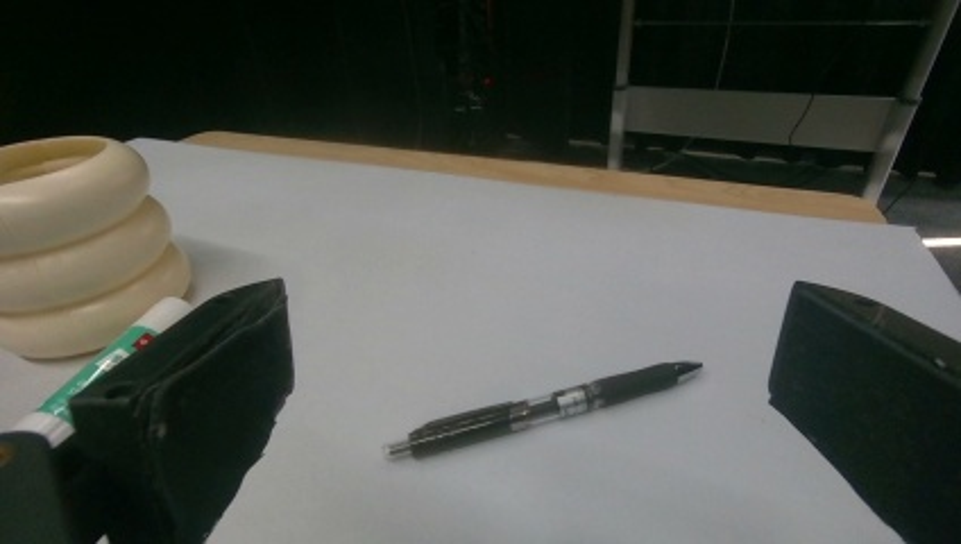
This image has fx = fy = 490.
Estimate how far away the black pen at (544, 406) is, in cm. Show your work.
Real size ≈ 14.7 cm
Opposite edges: (386, 450), (700, 364)
Apparent size = √((700 - 386)² + (450 - 364)²) = 326 px
Distance = focal length × real size / apparent size = 490 × 14.7 / 326 = 22.1 cm
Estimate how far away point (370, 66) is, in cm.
150.9
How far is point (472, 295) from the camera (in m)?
0.30
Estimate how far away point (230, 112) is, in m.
1.51
